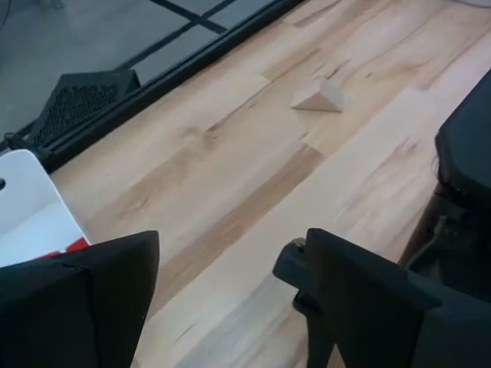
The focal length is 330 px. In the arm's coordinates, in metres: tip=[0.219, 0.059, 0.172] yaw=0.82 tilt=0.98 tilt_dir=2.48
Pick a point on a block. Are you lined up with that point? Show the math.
Block: at (318, 97)
Going straight down, the gripper lands at: (244, 350)
Error right in the picture ≈ 0.103 m
Error up in the picture ≈ 0.259 m
Picture right, in the arm's axes = (cos(yaw), sin(yaw)) = (cos(0.82), sin(0.82)) = (0.682, 0.731)
Picture up, in the arm's axes = (-sin(yaw), cos(yaw)) = (-0.731, 0.682)
Move = error right * picture right + error up * picture up = 0.103 * (0.682, 0.731) + 0.259 * (-0.731, 0.682) = (-0.119, 0.252) m
New position = tip + move = (0.219, 0.059) + (-0.119, 0.252) = (0.100, 0.311) m
Length of the move = sqrt((-0.119)^2 + 0.252^2) = 0.279 m
Lined up (within 0.02 m)? 0.279 >= 0.02, so no
